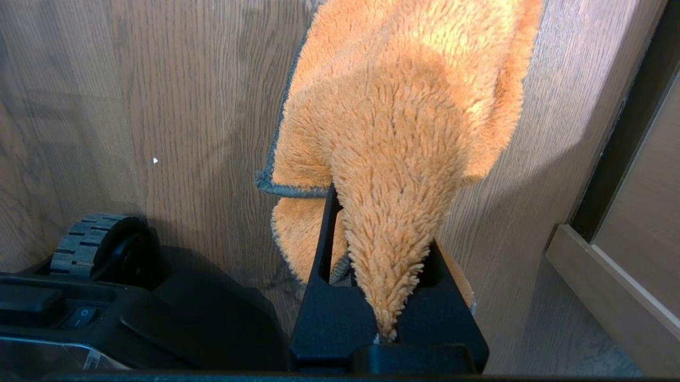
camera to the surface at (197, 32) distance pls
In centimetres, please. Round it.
42 centimetres
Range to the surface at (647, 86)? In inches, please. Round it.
15 inches
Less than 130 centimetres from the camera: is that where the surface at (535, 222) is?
yep
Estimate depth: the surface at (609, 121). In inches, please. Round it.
18 inches
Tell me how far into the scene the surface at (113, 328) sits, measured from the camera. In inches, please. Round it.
12 inches
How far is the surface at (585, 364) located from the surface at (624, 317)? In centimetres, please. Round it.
39 centimetres
